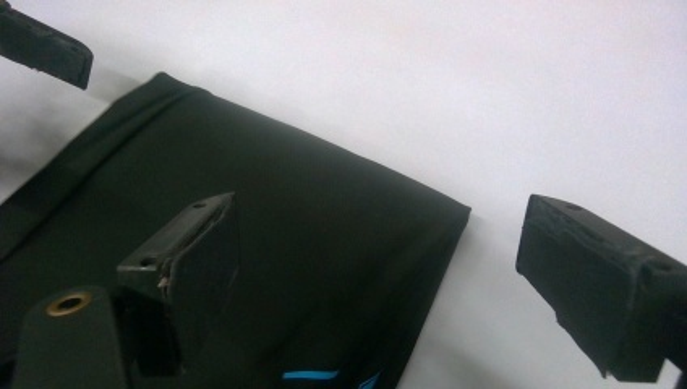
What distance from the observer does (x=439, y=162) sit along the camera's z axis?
0.614ft

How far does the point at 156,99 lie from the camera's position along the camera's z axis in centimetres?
19.4

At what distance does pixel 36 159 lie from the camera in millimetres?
220

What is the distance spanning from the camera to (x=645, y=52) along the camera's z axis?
0.212 metres

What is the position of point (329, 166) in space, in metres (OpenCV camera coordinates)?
(-0.007, -0.014, 0.178)

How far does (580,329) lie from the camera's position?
0.246ft

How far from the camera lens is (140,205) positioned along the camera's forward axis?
16.7cm

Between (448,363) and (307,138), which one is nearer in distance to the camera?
(448,363)

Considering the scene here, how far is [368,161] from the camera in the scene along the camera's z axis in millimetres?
181

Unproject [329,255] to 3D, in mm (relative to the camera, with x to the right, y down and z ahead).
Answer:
(-6, 27, 156)

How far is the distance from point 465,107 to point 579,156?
0.064 meters

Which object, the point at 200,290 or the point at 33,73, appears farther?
the point at 33,73

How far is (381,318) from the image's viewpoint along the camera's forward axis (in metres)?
0.144

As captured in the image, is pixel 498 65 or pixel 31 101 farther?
pixel 31 101

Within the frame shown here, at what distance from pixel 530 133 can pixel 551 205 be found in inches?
4.82

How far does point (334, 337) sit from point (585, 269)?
0.094 metres

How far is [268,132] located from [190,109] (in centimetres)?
4.5
